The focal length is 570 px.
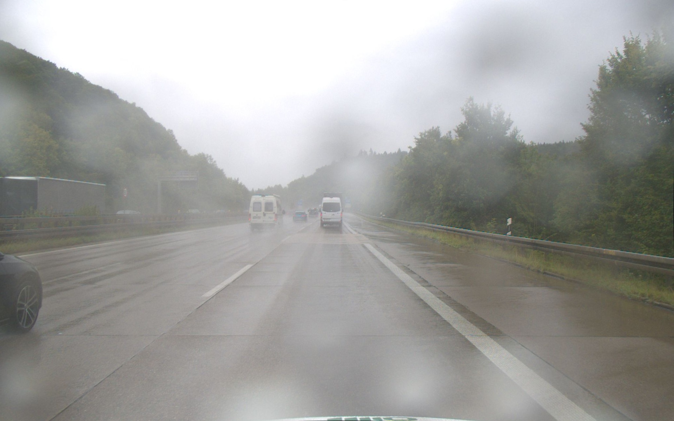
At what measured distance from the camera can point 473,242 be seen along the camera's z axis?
80.0 feet

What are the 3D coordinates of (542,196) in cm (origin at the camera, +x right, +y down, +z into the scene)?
(1772, -92, 5032)

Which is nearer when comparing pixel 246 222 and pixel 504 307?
pixel 504 307

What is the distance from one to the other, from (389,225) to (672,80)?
3648cm

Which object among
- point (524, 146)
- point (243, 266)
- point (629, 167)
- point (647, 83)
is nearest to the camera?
point (243, 266)

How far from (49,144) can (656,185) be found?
79.7 meters

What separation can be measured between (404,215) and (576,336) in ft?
213

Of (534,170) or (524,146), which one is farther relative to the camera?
(534,170)

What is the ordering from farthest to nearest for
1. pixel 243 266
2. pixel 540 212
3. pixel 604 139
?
pixel 540 212, pixel 604 139, pixel 243 266

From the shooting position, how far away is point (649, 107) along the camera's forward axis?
693 inches

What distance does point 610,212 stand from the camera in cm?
1891

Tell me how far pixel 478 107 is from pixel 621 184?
2584 centimetres

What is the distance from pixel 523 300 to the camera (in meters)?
9.74

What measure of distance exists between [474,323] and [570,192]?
1818 cm

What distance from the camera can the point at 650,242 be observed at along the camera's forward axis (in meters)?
17.5

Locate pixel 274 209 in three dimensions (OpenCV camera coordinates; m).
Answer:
(-4.53, 0.16, 37.64)

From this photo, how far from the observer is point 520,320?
304 inches

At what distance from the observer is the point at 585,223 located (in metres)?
21.2

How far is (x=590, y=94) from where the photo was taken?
2104cm

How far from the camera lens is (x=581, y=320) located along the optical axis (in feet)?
26.0

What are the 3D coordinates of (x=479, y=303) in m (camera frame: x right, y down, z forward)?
(2.26, 1.52, 9.36)

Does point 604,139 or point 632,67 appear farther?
point 604,139

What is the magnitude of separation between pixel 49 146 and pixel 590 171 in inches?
2984
